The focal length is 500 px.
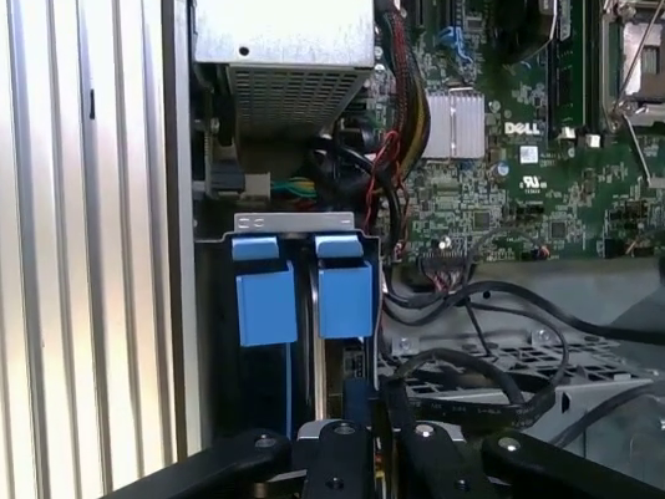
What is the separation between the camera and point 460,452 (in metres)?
0.100

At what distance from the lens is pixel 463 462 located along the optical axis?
0.096m

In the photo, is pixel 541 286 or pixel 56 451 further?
pixel 541 286

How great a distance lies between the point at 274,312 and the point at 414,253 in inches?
6.51

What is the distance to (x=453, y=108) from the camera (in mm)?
321

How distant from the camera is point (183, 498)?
3.49 inches

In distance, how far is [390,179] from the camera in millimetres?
256

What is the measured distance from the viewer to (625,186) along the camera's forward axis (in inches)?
13.99

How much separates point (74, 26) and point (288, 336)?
26.5 cm

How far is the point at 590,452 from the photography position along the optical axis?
26.1 cm

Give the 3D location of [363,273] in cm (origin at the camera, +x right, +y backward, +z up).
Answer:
(1.1, -18.5, -0.9)

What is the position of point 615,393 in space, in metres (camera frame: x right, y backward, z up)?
(0.154, -0.265, -0.079)

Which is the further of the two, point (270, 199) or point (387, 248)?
point (387, 248)

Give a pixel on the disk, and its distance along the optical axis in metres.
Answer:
(341, 305), 0.183 metres

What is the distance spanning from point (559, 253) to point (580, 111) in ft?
0.321

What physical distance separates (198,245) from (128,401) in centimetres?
19.9

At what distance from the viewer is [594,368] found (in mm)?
291

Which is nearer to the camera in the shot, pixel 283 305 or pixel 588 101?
pixel 283 305
